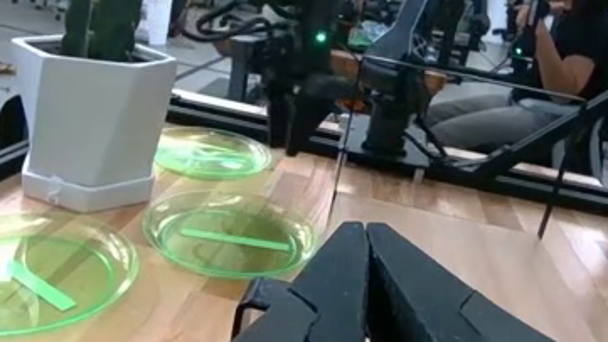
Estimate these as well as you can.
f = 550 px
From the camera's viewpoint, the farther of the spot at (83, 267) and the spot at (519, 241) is the spot at (519, 241).
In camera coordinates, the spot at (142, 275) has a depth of 43.4 centimeters.
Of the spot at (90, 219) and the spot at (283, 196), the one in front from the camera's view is the spot at (90, 219).
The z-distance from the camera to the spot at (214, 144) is 73.9 centimeters.
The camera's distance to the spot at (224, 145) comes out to 73.7 centimeters.
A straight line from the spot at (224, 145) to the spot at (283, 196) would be 15.5 centimeters long.
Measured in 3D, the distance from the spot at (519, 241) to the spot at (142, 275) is 40.6 centimeters.
